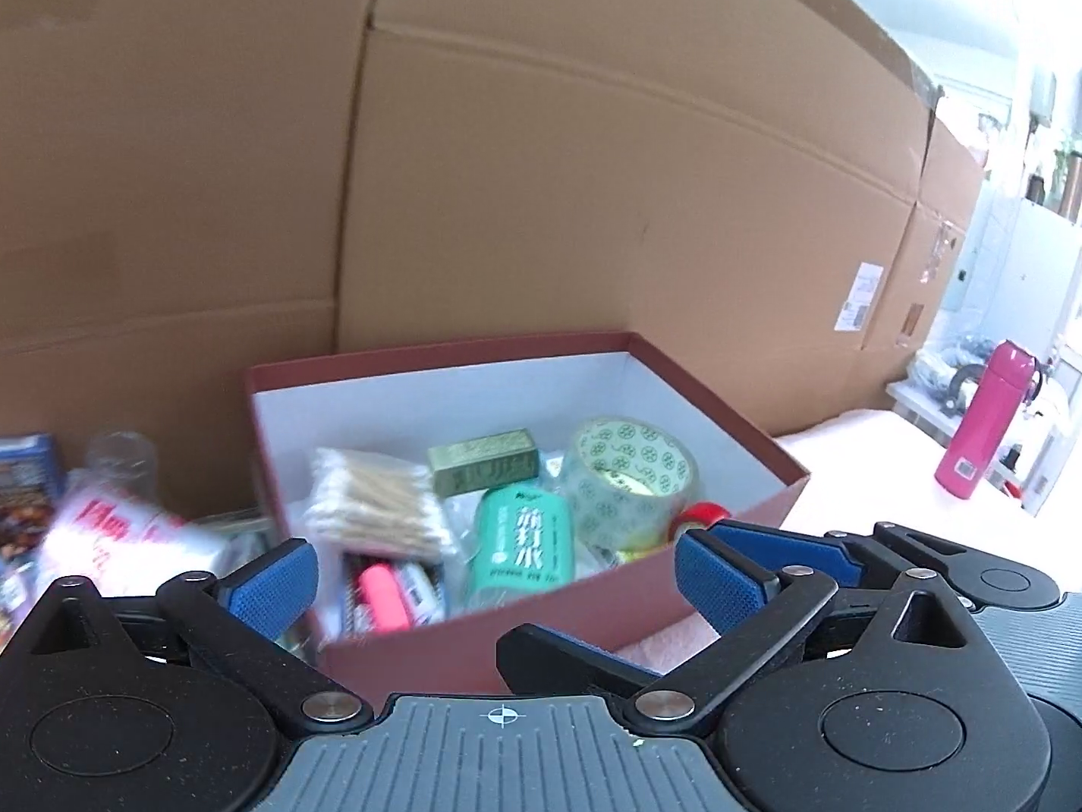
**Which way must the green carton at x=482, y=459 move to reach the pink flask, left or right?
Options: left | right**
right

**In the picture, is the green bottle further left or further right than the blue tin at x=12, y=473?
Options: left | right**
right

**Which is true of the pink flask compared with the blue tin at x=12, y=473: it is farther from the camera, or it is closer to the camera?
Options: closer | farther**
farther

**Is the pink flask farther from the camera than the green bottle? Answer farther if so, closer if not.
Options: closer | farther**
farther

